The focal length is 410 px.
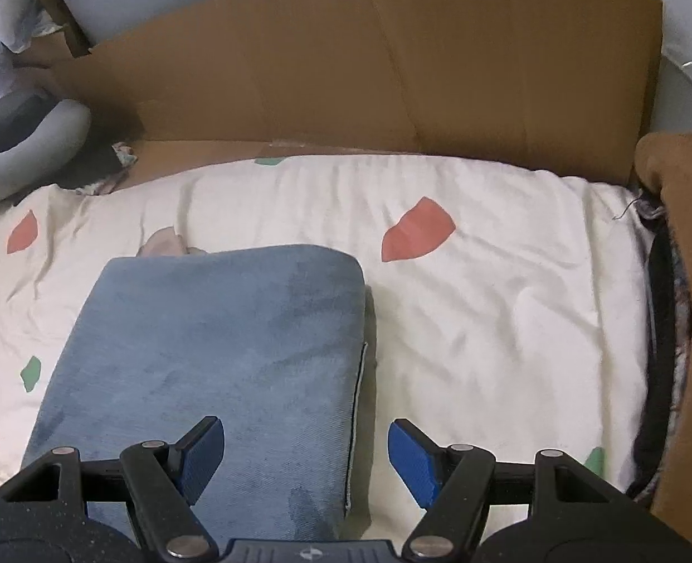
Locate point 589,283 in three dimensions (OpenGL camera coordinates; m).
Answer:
(0.188, 0.003, -0.279)

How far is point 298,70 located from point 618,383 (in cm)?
43.5

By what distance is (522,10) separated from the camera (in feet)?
0.810

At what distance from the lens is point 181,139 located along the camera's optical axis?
24.82 inches

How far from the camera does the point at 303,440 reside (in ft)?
0.728

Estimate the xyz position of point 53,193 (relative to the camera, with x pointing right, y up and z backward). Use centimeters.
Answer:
(-45.1, 15.2, -51.8)

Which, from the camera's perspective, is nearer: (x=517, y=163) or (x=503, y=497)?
(x=503, y=497)

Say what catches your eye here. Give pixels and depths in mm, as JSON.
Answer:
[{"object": "bed", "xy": [485, 296], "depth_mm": 304}, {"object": "grey neck pillow", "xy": [22, 145], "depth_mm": 506}]

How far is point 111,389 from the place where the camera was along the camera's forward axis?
26.4cm

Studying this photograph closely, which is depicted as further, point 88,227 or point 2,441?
point 88,227

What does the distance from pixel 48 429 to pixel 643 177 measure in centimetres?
47.7

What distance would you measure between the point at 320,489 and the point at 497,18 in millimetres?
357

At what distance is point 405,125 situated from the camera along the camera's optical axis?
0.425 m

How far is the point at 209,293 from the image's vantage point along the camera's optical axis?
294 millimetres

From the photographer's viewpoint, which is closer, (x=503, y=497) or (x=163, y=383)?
(x=503, y=497)

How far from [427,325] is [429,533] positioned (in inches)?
9.86

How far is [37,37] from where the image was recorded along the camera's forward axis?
46.3cm

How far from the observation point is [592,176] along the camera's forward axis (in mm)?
345
